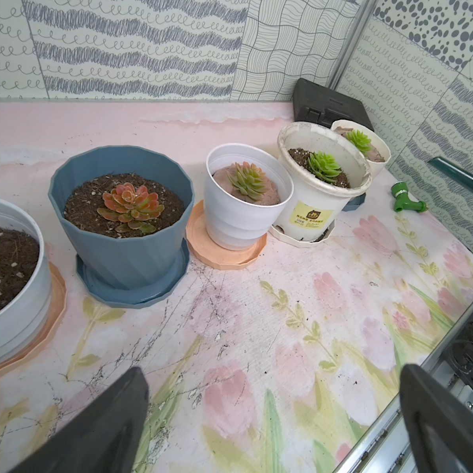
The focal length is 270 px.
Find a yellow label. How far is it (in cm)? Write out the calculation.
Position in the image: (308, 217)
Endpoints: (293, 212), (325, 222)
Size in the image = √((325 − 293)² + (222 − 212)²) = 34 px
True size ≈ 5.9 cm
Distance = focal length × true size ÷ size in the image = 270 × 5.9 ÷ 34 = 46.9 cm
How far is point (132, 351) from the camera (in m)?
0.307
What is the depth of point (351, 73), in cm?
89.7
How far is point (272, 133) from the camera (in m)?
0.702
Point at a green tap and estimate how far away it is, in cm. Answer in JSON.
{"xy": [403, 204], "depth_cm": 67.2}
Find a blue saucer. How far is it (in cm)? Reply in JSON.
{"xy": [138, 298], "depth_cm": 33.8}
